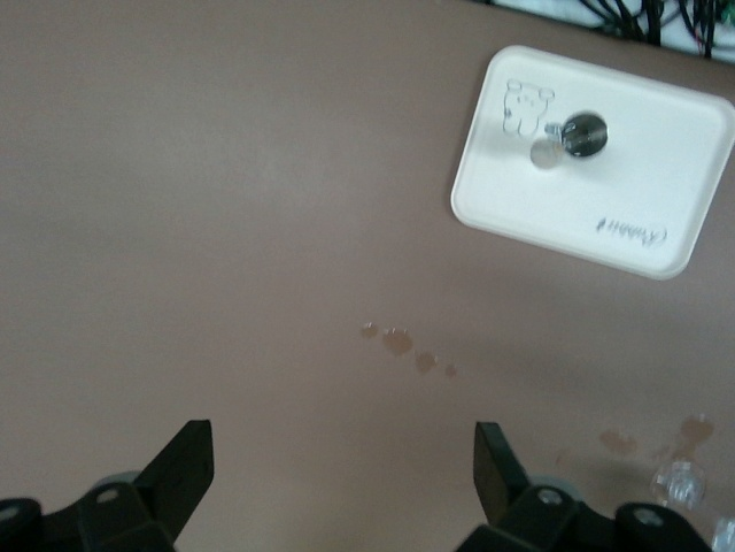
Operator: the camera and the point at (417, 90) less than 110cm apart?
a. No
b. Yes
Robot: b
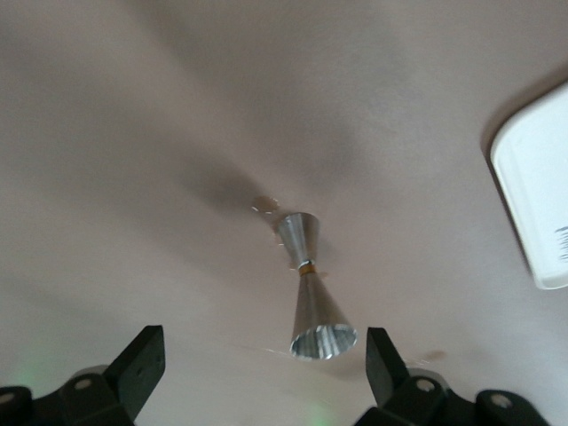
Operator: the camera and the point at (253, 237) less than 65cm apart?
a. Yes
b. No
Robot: a
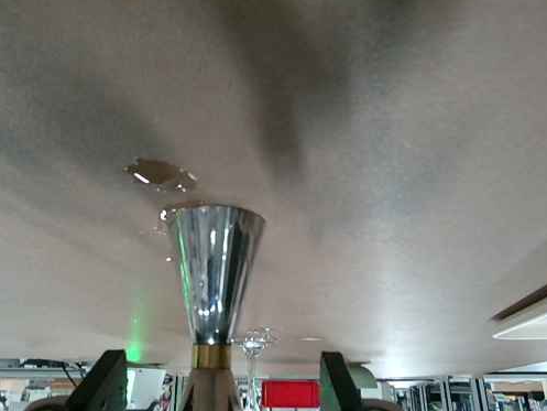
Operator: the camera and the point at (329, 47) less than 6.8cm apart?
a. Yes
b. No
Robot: b
